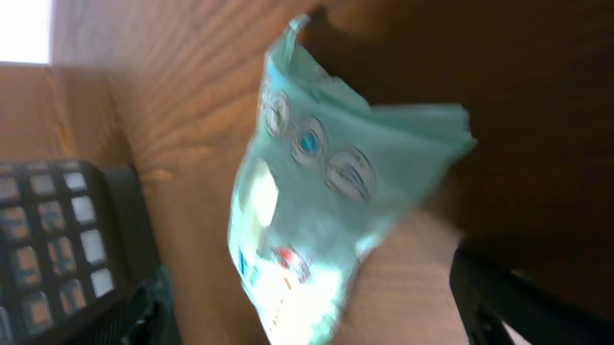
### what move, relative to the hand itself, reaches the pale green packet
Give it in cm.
Right 1.1 cm, then up 4.1 cm, then forward 0.1 cm.

